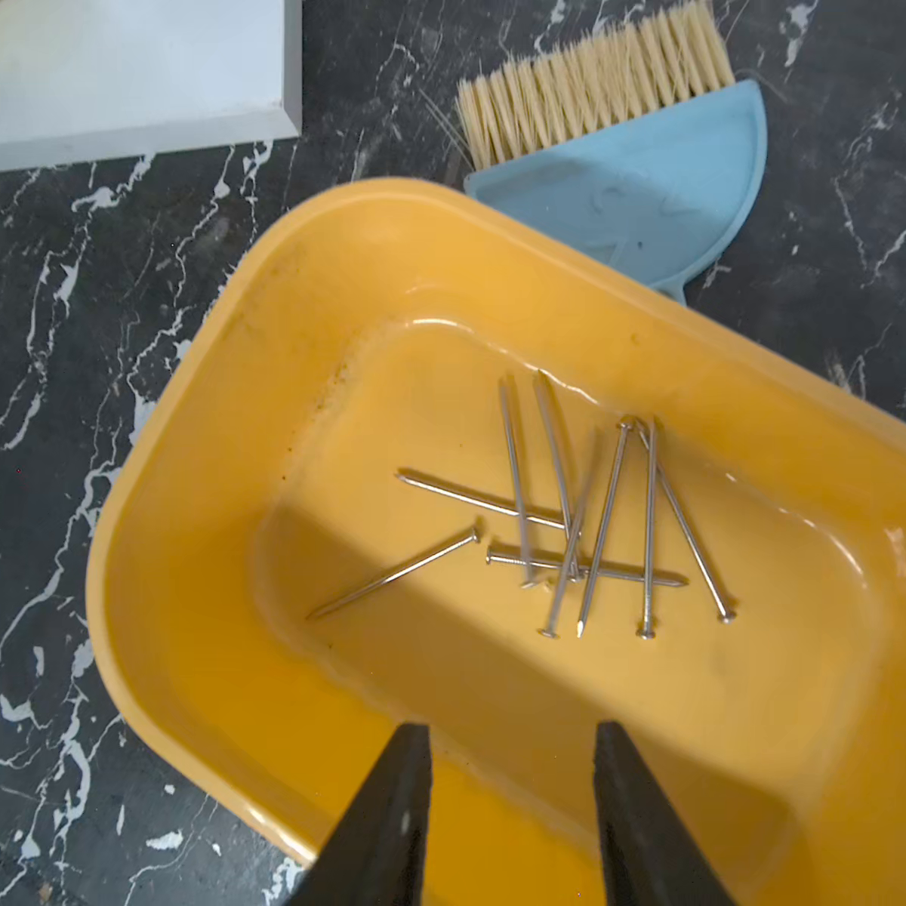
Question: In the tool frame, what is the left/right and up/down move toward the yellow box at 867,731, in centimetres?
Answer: Shift 11.8cm to the right and 6.5cm down.

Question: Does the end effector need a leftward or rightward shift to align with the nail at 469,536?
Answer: Looks like left.

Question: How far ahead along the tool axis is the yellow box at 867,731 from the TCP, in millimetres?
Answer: About 53mm along the axis.

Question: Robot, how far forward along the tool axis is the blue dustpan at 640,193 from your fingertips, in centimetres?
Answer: Close to 17.1cm.

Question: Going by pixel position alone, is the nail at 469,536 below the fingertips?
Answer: No.

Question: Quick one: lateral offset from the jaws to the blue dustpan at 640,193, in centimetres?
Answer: About 5.1cm to the right.

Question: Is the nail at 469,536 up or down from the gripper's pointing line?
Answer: Shift down.

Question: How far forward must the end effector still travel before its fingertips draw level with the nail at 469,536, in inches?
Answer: About 4.0in.

